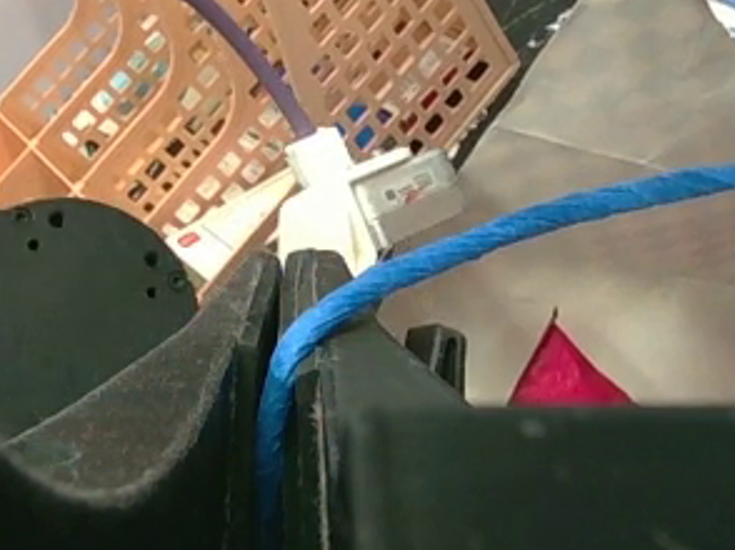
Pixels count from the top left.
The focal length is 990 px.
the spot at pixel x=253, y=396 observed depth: 11.2 centimeters
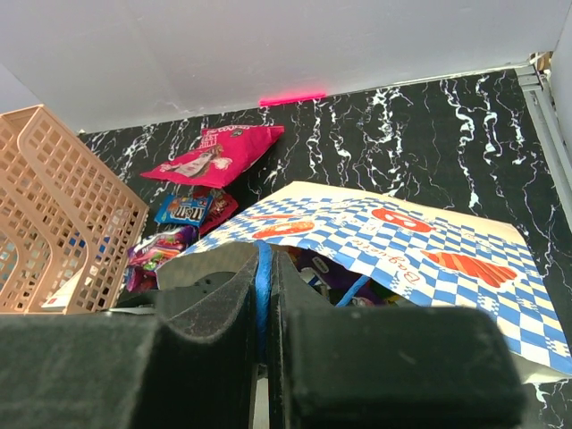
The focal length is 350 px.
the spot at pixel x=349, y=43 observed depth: 69.2 centimeters
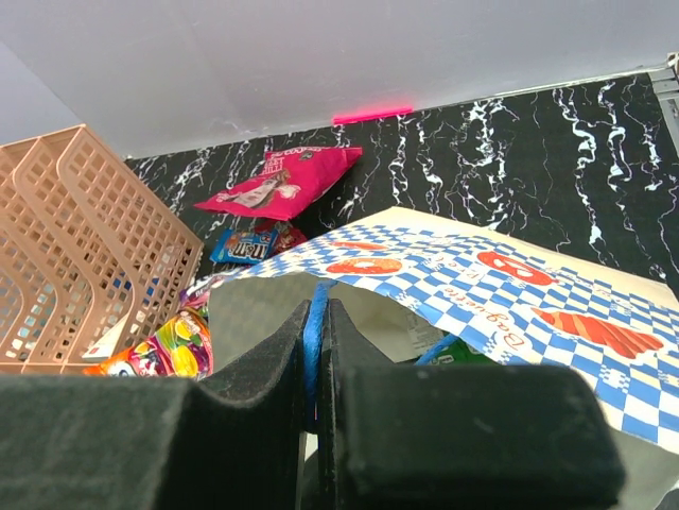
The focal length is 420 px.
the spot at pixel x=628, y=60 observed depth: 64.6 centimeters
